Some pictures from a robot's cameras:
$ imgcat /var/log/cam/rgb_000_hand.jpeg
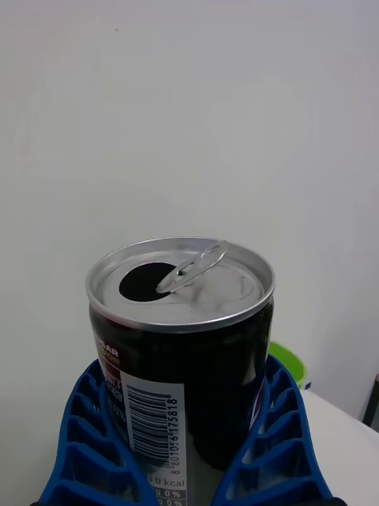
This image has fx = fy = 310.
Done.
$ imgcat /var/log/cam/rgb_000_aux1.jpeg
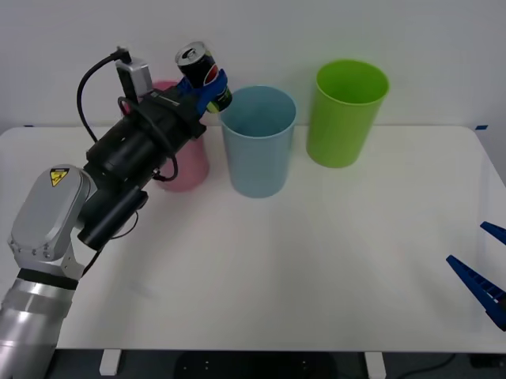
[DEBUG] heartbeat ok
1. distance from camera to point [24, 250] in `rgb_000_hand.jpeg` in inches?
12 inches
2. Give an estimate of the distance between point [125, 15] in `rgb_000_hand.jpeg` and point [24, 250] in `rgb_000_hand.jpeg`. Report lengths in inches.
10 inches
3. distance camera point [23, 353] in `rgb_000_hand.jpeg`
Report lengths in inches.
13 inches
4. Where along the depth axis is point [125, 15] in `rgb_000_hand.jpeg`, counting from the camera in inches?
12 inches
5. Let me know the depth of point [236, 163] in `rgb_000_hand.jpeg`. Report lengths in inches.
18 inches
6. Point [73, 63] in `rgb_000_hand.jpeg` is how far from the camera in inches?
11 inches
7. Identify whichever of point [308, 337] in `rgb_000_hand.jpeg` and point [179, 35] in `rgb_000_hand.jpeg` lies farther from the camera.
point [308, 337] in `rgb_000_hand.jpeg`
